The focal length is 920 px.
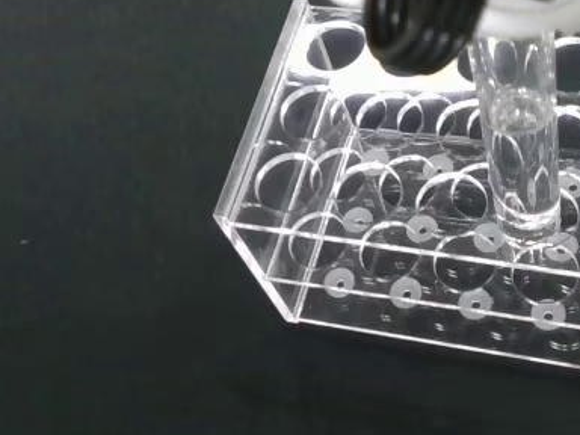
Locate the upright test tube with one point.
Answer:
[521,151]

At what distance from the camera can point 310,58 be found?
0.957 feet

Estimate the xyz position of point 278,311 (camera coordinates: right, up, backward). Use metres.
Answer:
(-0.004, -0.033, -0.324)

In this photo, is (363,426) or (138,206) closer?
(363,426)

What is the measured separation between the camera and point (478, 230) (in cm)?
31.0

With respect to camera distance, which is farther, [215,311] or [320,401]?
[215,311]

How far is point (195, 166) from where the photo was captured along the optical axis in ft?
1.200

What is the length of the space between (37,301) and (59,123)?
8.2 centimetres

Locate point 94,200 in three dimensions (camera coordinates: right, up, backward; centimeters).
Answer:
(-7.6, 0.7, -37.2)

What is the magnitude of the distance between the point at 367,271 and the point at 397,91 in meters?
0.070

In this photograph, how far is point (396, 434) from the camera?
0.955 feet

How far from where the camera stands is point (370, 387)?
0.301 m

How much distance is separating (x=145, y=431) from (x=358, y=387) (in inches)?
2.93

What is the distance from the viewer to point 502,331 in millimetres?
296

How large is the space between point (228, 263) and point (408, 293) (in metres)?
0.071

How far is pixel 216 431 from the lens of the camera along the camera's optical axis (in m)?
0.309

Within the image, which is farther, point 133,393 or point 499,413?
point 133,393

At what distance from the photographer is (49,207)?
37.7 centimetres
